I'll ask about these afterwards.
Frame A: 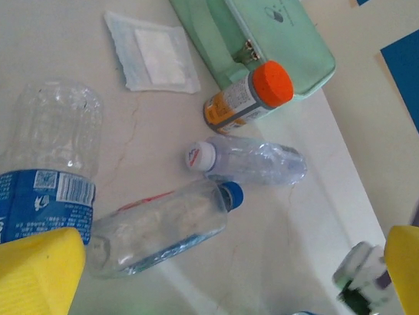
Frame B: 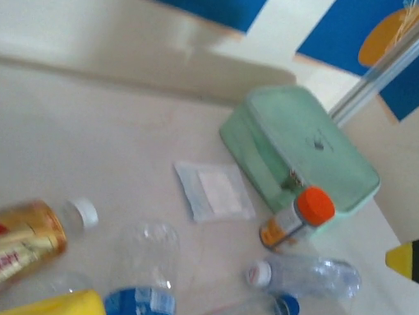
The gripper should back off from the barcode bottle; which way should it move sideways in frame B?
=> Right.
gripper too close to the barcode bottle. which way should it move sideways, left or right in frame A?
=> Right.
